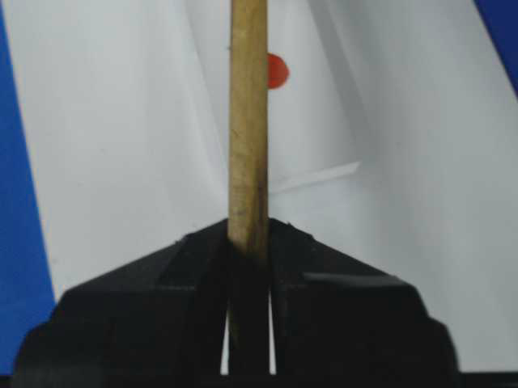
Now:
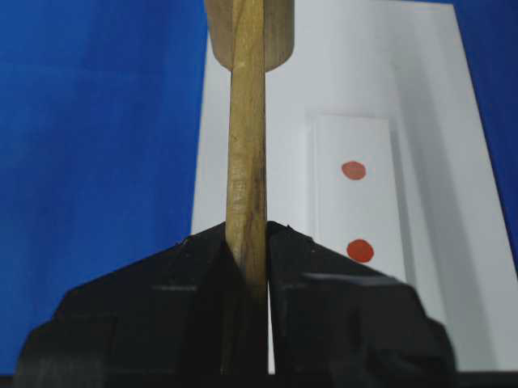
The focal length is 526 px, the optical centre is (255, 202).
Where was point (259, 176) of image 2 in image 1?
moved
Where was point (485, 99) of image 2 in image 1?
out of view
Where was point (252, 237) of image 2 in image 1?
moved
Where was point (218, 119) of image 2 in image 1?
out of view
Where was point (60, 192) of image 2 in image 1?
out of view
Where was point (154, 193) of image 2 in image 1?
out of view
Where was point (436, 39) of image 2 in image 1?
out of view
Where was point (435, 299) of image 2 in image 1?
[336, 13]
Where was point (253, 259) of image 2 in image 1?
moved
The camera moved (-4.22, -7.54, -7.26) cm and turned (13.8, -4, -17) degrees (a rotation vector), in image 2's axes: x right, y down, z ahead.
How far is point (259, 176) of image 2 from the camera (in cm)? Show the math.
Match in image 1: it moved, so can't triangulate
Estimated depth ≈ 13.6 cm
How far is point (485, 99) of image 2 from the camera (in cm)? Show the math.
Match in image 1: out of view, so can't triangulate
Estimated depth ≈ 42.9 cm
